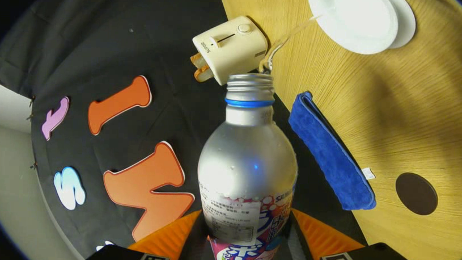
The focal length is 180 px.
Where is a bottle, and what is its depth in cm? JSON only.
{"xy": [246, 164], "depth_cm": 8.7}
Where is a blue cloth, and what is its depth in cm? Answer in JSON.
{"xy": [309, 124], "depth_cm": 45.5}
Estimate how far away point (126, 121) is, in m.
0.52
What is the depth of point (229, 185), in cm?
8.7
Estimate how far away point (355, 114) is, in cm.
28.8
